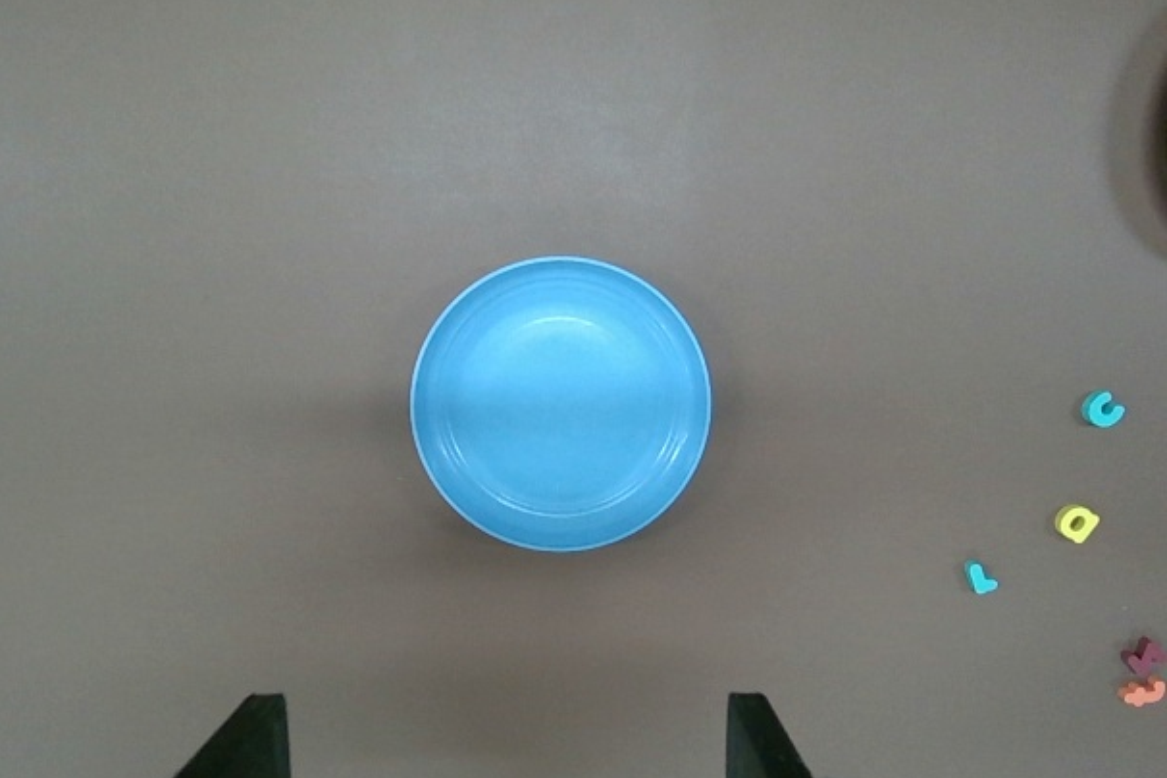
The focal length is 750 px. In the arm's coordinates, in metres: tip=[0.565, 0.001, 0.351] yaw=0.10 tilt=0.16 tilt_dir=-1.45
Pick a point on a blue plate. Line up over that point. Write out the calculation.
Blue plate: at (561, 386)
Where the gripper would land: (538, 391)
Error right in the image ≈ 0.015 m
Error up in the image ≈ 0.003 m
Image right, in the arm's axes = (cos(yaw), sin(yaw)) = (cos(0.10), sin(0.10)) = (0.995, 0.100)
Image up, in the arm's axes = (-sin(yaw), cos(yaw)) = (-0.100, 0.995)
Move = error right × image right + error up × image up = 0.015 × (0.995, 0.100) + 0.003 × (-0.100, 0.995) = (0.015, 0.004) m
New position = tip + move = (0.565, 0.001) + (0.015, 0.004) = (0.580, 0.005) m
Distance to move = √(0.015² + 0.004²) = 0.016 m
Lined up before moving (within 0.02 m)? 0.016 < 0.02, so yes
